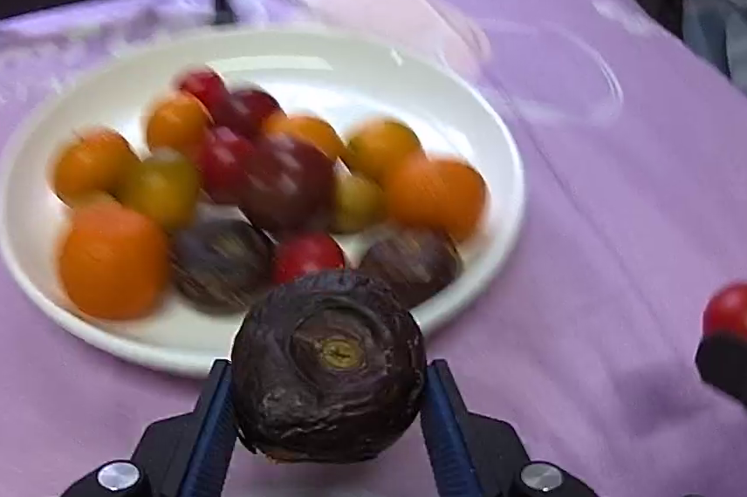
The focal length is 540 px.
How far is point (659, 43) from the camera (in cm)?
41.2
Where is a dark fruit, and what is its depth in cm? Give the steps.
Location: (330, 378)
Edge pixels: (230, 366), (424, 366)
Size in the image = 424 - 230 = 194 px
True size ~ 4.2 cm
Depth = focal length * true size / size in the image = 540 * 4.2 / 194 = 11.7 cm
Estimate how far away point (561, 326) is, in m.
0.220
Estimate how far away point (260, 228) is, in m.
0.214
